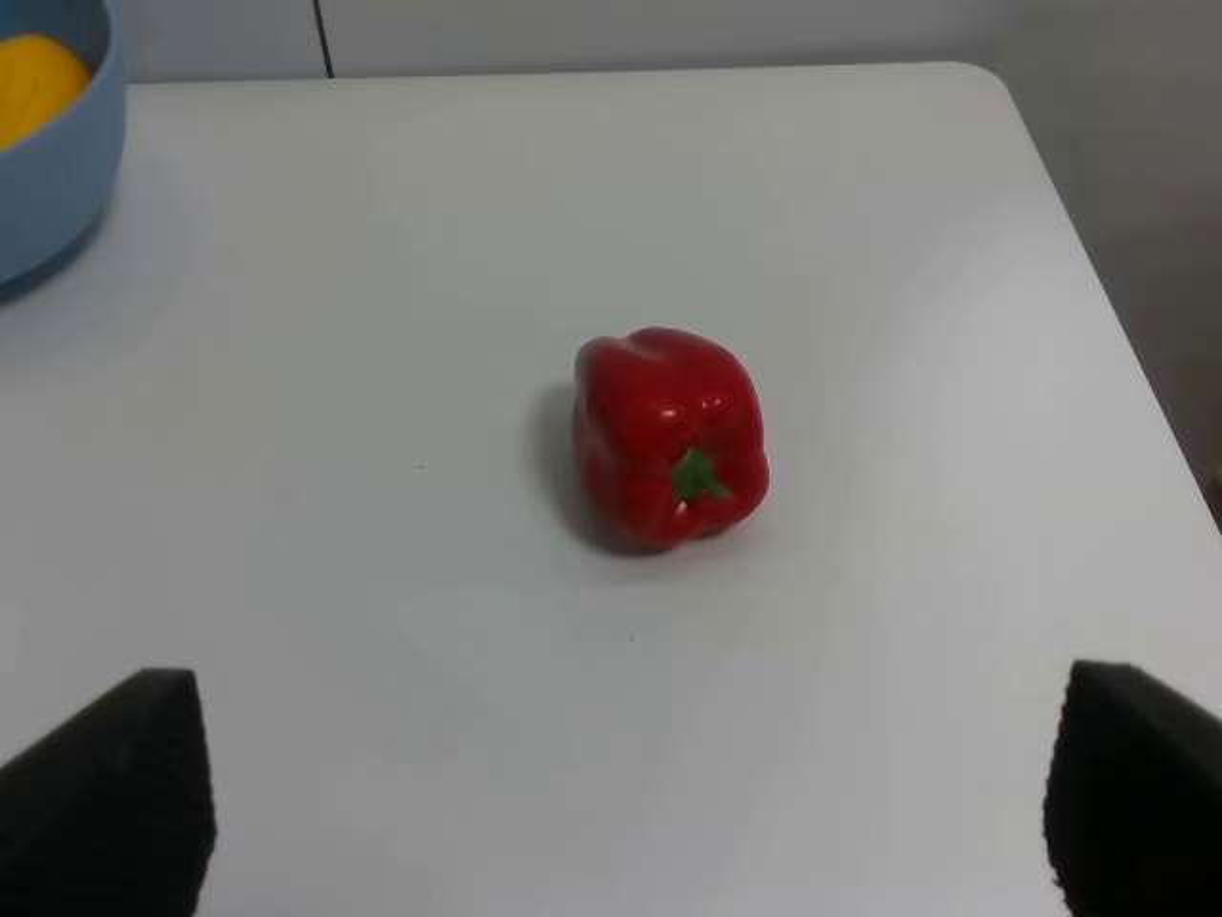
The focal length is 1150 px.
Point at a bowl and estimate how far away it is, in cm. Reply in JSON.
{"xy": [56, 182], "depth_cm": 48.9}
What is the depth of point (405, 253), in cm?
57.2
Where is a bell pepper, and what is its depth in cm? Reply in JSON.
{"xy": [667, 436], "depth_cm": 41.8}
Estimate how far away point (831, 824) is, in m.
0.387
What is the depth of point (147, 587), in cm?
44.4
